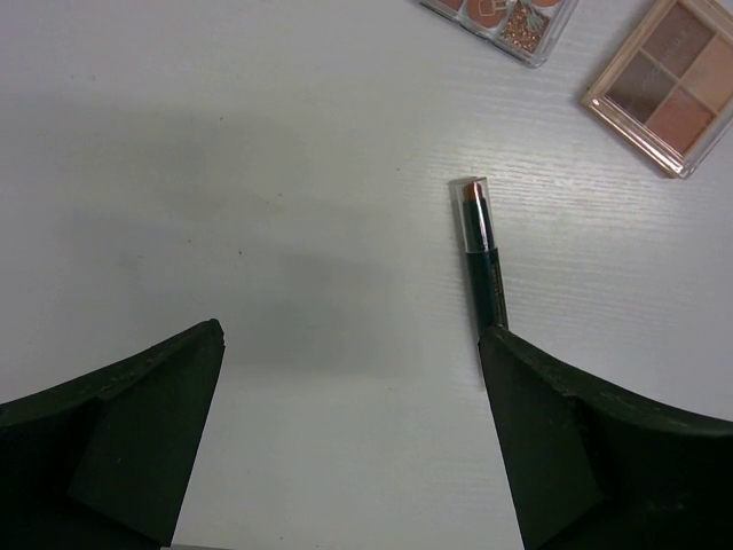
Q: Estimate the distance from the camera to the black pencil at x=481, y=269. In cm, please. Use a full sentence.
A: Measured from the camera, the black pencil at x=481, y=269 is 23.1 centimeters away.
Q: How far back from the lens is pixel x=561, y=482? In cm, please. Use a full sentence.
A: The camera sees pixel x=561, y=482 at a depth of 8.5 centimeters.
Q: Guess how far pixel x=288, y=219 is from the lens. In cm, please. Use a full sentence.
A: Along the camera's viewing axis, pixel x=288, y=219 is 23.7 centimeters out.
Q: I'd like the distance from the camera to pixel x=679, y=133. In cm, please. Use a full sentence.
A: Pixel x=679, y=133 sits 22.4 centimeters from the camera.
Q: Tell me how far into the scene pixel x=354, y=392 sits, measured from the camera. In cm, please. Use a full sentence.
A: The distance between the lens and pixel x=354, y=392 is 25.8 centimeters.
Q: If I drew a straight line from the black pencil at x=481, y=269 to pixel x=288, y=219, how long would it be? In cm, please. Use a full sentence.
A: The actual distance between the black pencil at x=481, y=269 and pixel x=288, y=219 is close to 10.4 centimeters.
